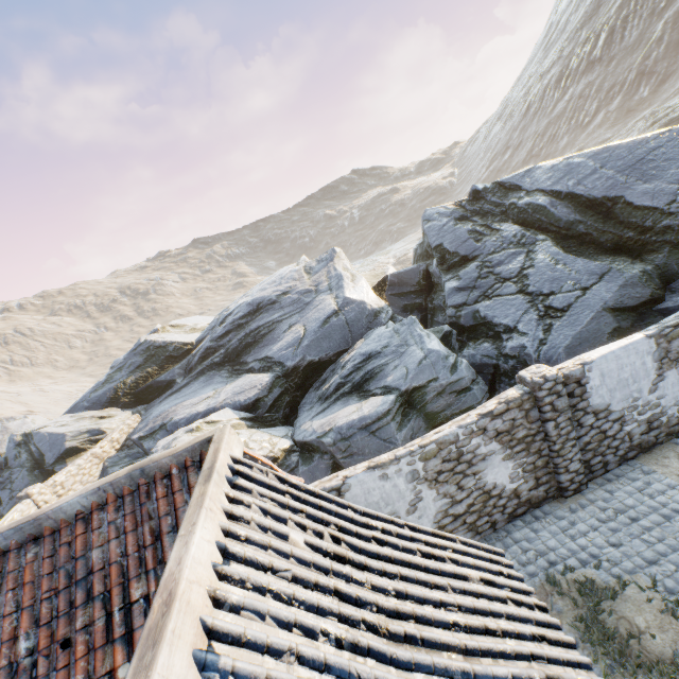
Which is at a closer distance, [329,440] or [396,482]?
[396,482]

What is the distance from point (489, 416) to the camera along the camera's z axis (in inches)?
291

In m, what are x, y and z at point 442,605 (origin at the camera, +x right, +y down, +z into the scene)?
(0.98, 2.52, 3.21)

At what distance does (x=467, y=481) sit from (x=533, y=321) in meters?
6.21

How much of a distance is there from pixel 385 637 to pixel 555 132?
87.9 metres

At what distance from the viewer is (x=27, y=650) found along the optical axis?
3.26 meters

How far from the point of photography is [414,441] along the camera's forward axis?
752 cm

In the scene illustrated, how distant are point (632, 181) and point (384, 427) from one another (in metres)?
12.0

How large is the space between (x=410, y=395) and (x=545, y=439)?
4293 mm

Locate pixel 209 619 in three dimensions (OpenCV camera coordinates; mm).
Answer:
(-769, 1653, 2008)

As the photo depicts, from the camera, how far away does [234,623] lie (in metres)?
2.09

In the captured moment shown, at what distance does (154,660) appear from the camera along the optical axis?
63.6 inches

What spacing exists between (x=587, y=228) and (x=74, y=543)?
52.7 ft

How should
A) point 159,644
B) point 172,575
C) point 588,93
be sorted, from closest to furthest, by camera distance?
point 159,644 < point 172,575 < point 588,93

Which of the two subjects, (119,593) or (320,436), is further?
(320,436)

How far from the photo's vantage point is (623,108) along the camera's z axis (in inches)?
2148

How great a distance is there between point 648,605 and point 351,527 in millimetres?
6181

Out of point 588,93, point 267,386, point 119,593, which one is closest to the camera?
point 119,593

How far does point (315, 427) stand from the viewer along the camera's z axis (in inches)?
480

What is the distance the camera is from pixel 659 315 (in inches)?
407

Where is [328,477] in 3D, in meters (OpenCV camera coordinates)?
(-0.24, 3.00, 7.35)

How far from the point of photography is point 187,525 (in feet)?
8.19

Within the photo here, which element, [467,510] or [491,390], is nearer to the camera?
[467,510]
